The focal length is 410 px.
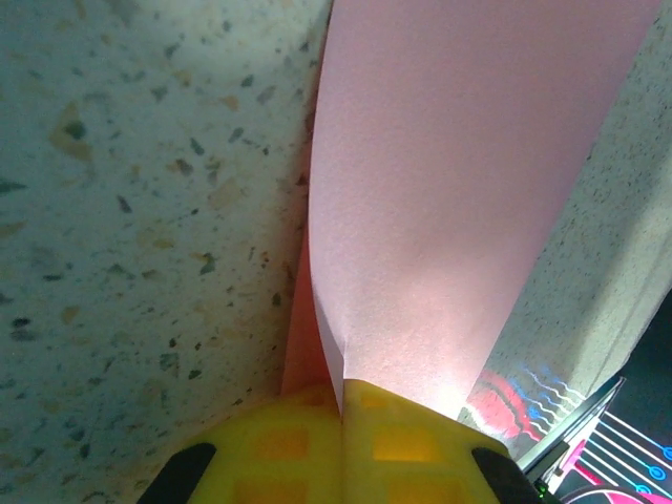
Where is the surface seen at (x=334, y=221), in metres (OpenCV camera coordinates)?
(0.000, -0.006, 0.077)

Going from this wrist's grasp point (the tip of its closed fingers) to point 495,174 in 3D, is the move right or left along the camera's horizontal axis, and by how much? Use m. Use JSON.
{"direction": "right", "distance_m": 0.041}

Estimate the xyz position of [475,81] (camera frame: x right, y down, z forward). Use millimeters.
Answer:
(30, -36, 86)

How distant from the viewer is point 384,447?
70 mm

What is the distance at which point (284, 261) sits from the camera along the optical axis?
73 millimetres

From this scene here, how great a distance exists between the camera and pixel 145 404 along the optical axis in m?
0.067

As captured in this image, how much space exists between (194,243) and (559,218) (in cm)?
13.9

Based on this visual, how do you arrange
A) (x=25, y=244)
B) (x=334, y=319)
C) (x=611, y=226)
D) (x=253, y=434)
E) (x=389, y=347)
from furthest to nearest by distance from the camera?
(x=611, y=226) > (x=389, y=347) > (x=334, y=319) > (x=253, y=434) > (x=25, y=244)

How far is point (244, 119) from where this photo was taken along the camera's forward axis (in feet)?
0.186

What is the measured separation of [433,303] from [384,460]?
6.2 centimetres

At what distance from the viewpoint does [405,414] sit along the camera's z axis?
0.073 m

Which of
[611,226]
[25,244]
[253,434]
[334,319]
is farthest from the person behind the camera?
[611,226]

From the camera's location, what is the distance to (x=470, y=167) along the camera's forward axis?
99mm

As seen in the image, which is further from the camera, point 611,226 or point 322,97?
point 611,226

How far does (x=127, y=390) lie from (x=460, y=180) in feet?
0.267

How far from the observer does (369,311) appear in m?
0.097

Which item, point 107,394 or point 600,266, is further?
point 600,266

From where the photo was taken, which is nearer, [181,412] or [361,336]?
[181,412]

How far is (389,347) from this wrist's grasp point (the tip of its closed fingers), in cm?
2.3

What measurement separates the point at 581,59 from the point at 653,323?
59.2cm

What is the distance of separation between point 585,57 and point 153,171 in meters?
0.118

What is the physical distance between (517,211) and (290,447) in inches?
3.85

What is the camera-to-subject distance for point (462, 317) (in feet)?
0.436

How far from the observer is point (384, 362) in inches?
4.43

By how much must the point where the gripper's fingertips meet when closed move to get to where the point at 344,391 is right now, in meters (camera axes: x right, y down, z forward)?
(0.001, -0.006, -0.011)

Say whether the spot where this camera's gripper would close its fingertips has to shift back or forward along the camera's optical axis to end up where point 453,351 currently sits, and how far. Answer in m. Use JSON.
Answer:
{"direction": "forward", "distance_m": 0.046}

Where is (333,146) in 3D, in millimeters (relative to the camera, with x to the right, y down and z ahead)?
(0, -18, 69)
